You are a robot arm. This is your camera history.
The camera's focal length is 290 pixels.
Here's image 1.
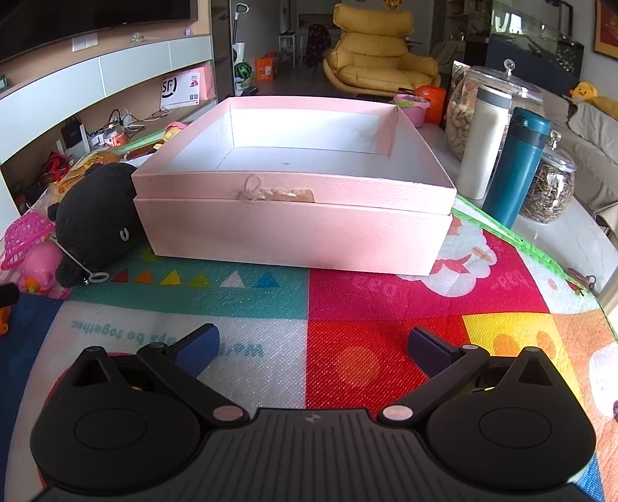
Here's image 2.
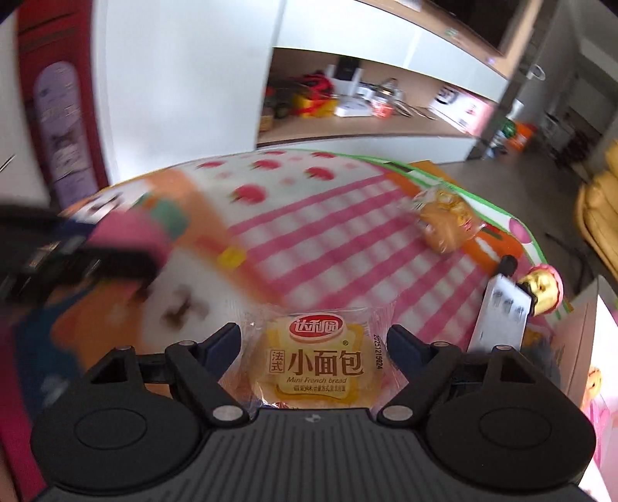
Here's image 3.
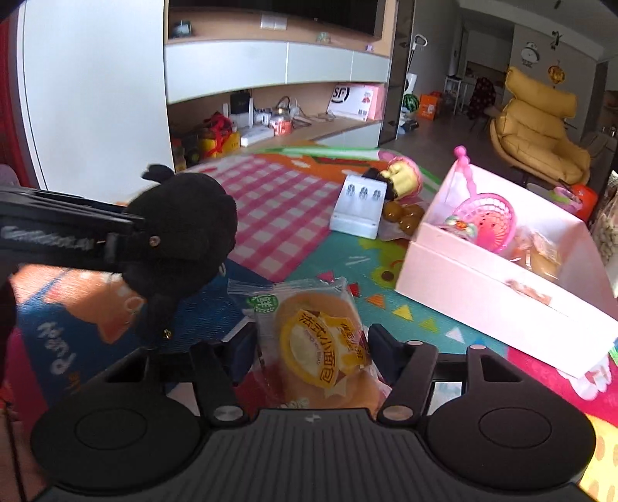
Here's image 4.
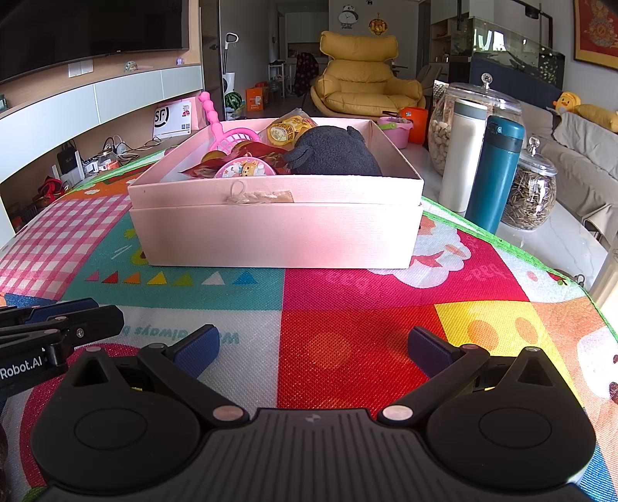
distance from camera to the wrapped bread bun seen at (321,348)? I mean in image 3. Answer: 0.117 metres
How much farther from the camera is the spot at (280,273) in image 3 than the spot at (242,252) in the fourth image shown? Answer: 0.050 metres
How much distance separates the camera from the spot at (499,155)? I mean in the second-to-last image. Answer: 1.464 metres
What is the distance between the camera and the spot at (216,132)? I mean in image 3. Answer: 1.061 metres
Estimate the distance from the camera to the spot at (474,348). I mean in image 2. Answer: 0.194 metres
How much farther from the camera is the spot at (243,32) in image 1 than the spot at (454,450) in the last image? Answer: 2.645 metres
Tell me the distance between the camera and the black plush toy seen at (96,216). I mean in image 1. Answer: 0.154 metres
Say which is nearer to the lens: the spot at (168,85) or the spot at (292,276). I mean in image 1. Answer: the spot at (292,276)
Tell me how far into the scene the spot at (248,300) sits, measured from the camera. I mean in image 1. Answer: 0.174 metres
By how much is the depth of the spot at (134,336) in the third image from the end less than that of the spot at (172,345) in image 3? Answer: 0.026 metres
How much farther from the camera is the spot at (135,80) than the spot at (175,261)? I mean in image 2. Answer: 0.287 metres
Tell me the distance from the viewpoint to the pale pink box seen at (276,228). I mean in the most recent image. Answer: 0.181 metres
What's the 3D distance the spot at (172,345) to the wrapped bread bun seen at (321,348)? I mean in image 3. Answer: 0.121 metres
